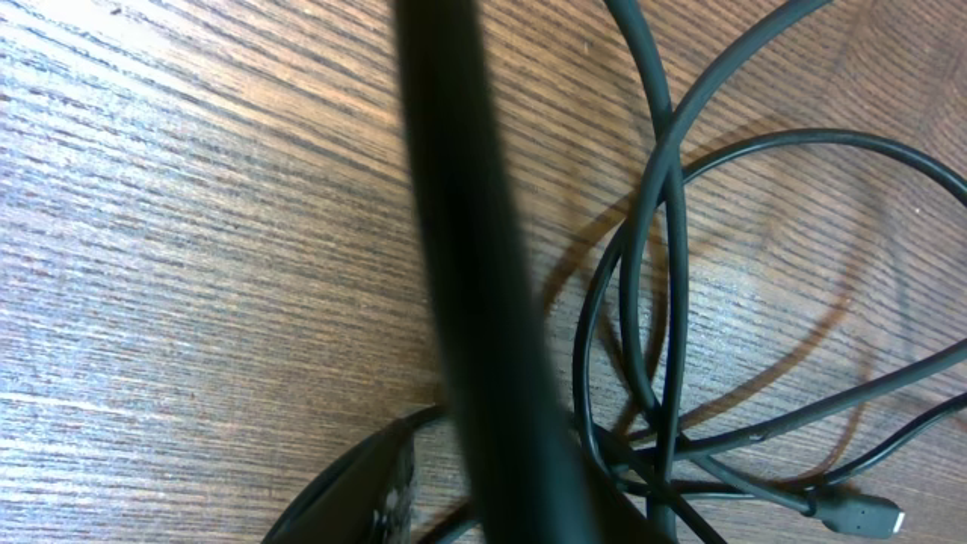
[request] Tell me whether the jaws would still fall short of the plug once pushed 2.3 cm along their axis.
[reply] Yes.
[request] The gripper should point straight at the plug. How far must it move in each in-plane direction?
[reply] 11.9 cm to the right, 6.4 cm down.
